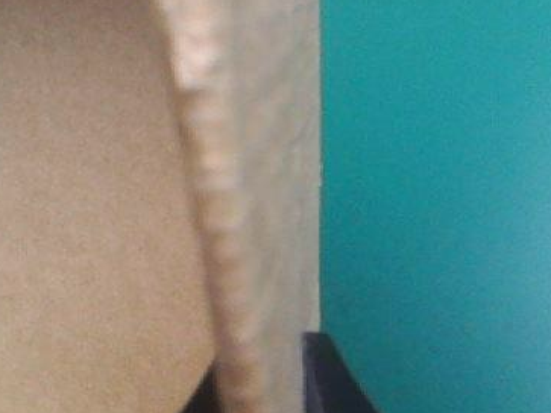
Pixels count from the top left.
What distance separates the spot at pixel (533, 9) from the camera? 338 mm.
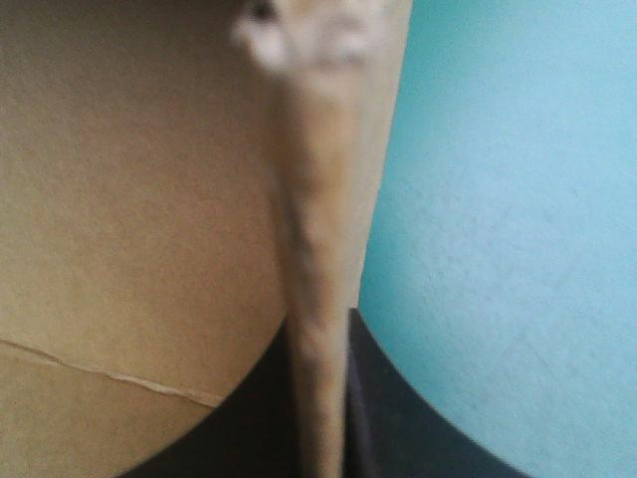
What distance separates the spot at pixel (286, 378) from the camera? 86 mm.
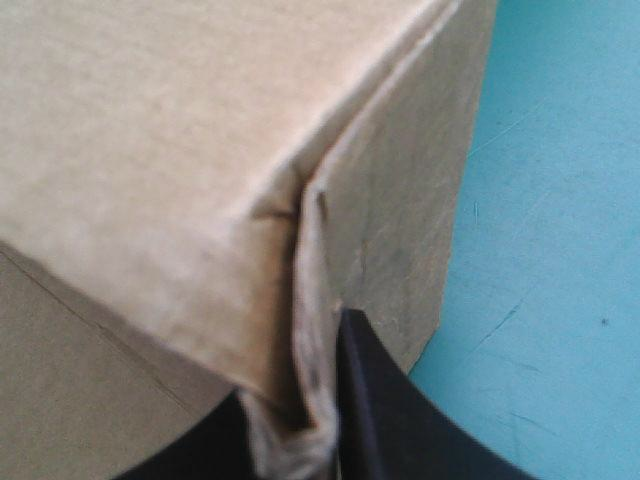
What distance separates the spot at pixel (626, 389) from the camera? 199 mm.
